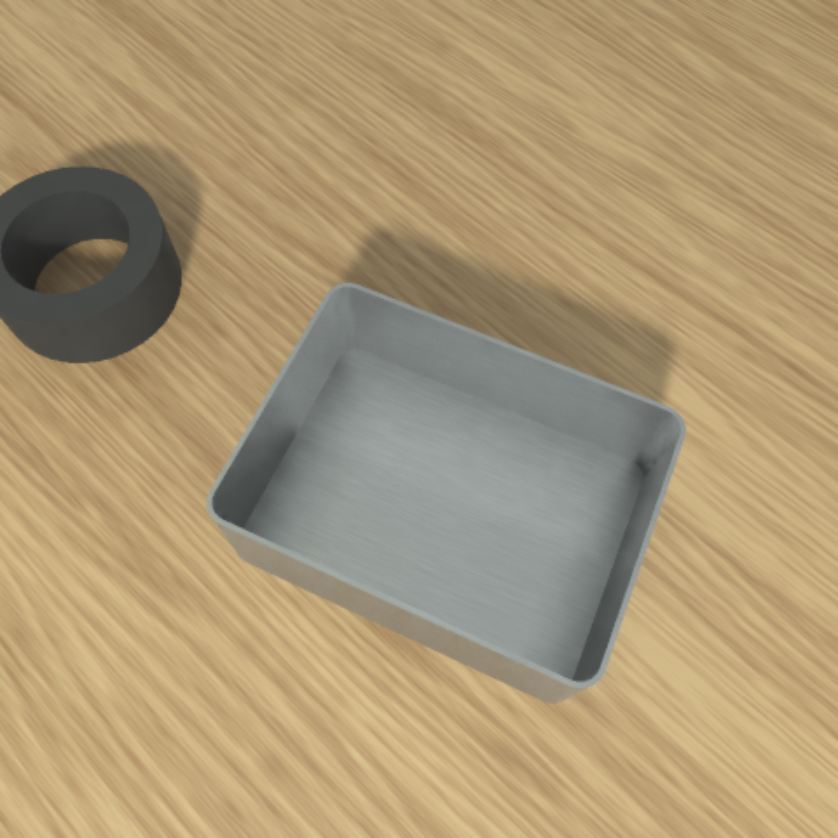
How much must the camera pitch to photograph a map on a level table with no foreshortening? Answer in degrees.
25°
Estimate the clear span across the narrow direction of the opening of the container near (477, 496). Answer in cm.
14.6 centimetres
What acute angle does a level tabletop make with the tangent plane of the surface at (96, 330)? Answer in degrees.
90°
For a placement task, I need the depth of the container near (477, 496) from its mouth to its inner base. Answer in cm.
6.9 centimetres
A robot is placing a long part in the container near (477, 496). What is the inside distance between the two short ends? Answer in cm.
19.8 centimetres
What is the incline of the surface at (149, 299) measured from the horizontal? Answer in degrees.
90°
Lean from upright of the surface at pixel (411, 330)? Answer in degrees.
0°
